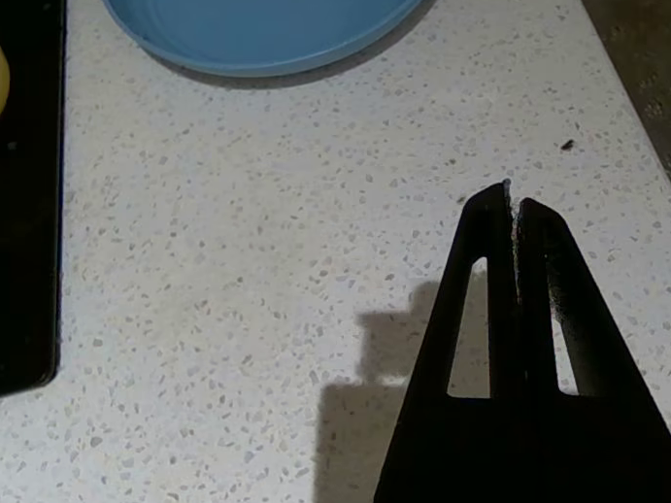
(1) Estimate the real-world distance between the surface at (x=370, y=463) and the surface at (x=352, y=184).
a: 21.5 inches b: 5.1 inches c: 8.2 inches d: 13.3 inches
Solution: b: 5.1 inches
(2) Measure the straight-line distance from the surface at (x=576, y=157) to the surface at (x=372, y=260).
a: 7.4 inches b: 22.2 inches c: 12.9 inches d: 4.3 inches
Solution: d: 4.3 inches
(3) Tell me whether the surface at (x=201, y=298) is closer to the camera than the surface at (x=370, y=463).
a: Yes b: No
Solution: b: No
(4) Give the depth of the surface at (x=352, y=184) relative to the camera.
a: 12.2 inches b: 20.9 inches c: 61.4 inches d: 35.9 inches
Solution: a: 12.2 inches
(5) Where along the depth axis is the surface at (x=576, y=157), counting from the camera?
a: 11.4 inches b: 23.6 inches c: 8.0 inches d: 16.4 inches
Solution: a: 11.4 inches
